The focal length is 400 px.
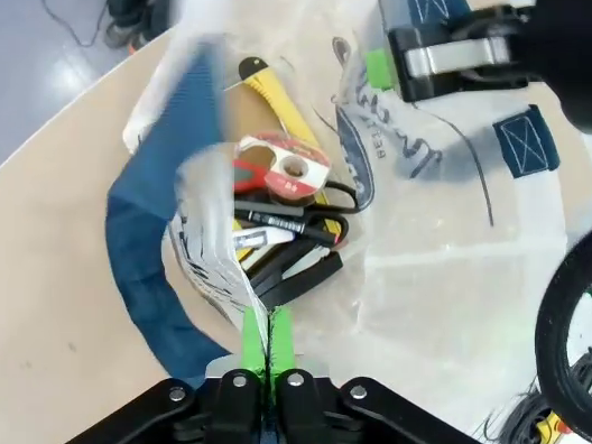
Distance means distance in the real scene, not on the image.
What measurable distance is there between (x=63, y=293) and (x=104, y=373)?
95 millimetres

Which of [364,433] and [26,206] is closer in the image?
[364,433]

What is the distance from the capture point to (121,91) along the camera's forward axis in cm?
38.3

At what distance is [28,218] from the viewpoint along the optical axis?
13.69 inches

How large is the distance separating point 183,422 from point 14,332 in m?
0.359

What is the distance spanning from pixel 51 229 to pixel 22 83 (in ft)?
3.464

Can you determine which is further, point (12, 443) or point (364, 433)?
point (12, 443)

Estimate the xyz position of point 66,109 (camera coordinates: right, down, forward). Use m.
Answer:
(-0.235, -0.121, 0.363)

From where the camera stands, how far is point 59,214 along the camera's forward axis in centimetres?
36.0

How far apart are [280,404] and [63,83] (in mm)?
1341

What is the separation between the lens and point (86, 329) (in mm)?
365

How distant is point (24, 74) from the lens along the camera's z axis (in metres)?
1.057

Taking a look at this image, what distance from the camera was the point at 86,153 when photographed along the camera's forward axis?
0.371 meters

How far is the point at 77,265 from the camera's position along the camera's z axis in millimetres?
365

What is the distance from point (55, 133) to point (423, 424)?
1.352 feet

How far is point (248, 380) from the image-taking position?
0.352 ft

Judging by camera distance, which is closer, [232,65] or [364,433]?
[364,433]

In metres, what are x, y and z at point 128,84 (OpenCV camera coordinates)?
(-0.175, -0.148, 0.386)

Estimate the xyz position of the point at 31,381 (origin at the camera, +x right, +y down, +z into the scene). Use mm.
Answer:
(-280, 164, 340)

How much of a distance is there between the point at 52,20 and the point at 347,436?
1.490 metres

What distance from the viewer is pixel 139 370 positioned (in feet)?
1.253
